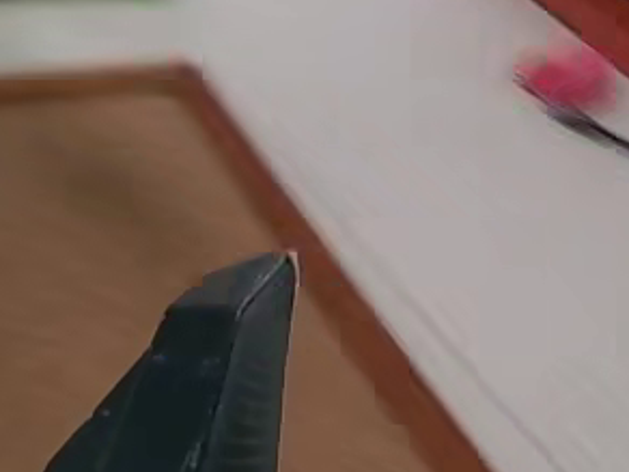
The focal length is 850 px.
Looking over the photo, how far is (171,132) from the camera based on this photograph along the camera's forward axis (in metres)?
0.367

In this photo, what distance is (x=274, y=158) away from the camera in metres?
0.383

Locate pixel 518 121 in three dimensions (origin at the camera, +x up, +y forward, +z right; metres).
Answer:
(0.066, 0.477, 0.117)

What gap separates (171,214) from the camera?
32.9cm

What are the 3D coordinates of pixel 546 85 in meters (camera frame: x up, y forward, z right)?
(0.092, 0.501, 0.140)

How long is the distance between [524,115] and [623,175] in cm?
6.7

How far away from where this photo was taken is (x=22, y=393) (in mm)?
255

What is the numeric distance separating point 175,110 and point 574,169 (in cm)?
21.8

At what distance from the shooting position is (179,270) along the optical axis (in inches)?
12.16

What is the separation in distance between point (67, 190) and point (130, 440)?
270 mm

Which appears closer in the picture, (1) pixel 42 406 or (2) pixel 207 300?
(2) pixel 207 300

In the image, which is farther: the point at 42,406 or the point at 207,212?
the point at 207,212

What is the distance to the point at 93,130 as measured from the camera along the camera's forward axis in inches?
13.98

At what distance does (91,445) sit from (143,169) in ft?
0.930

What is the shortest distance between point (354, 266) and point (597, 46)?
340mm

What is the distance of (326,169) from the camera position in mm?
387

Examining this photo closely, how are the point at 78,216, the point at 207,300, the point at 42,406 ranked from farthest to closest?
the point at 78,216
the point at 42,406
the point at 207,300

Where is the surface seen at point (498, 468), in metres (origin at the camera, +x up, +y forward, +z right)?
(-0.079, 0.288, 0.063)

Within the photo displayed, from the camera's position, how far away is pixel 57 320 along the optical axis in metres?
0.277

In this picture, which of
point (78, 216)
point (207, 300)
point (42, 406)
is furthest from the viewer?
point (78, 216)

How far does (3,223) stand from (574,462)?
216 millimetres

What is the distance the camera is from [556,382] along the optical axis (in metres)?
0.324

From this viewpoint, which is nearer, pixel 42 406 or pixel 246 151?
pixel 42 406
